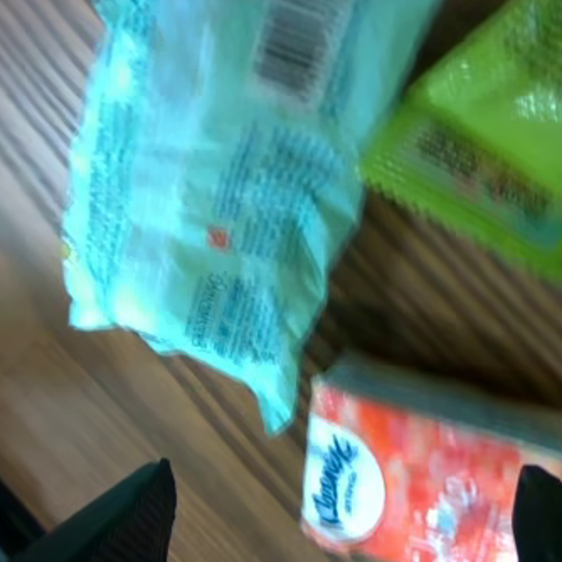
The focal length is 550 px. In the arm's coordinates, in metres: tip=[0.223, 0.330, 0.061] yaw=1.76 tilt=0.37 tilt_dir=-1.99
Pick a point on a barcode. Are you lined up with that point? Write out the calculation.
Barcode: at (302, 64)
Going straight down, the gripper lands at: (410, 368)
Error right in the picture: about -0.022 m
Error up in the picture: about 0.077 m
Picture right, in the arm's axes = (cos(yaw), sin(yaw)) = (cos(1.76), sin(1.76)) = (-0.188, 0.982)
Picture up, in the arm's axes = (-sin(yaw), cos(yaw)) = (-0.982, -0.188)
Move = error right * picture right + error up * picture up = -0.022 * (-0.188, 0.982) + 0.077 * (-0.982, -0.188) = (-0.071, -0.036) m
Target = tip + move = (0.223, 0.330) + (-0.071, -0.036) = (0.152, 0.294) m
Distance to move = sqrt((-0.071)^2 + (-0.036)^2) = 0.080 m
Lined up (within 0.02 m)? 0.080 >= 0.02, so no
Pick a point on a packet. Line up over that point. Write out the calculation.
Packet: at (244, 78)
Going straight down, the gripper lands at: (410, 368)
Error right in the picture: about -0.035 m
Error up in the picture: about 0.074 m
Picture right, in the arm's axes = (cos(yaw), sin(yaw)) = (cos(1.76), sin(1.76)) = (-0.188, 0.982)
Picture up, in the arm's axes = (-sin(yaw), cos(yaw)) = (-0.982, -0.188)
Move = error right * picture right + error up * picture up = -0.035 * (-0.188, 0.982) + 0.074 * (-0.982, -0.188) = (-0.066, -0.048) m
Target = tip + move = (0.223, 0.330) + (-0.066, -0.048) = (0.157, 0.282) m
Distance to move = sqrt((-0.066)^2 + (-0.048)^2) = 0.082 m
Already lined up (within 0.02 m)? 0.082 >= 0.02, so no
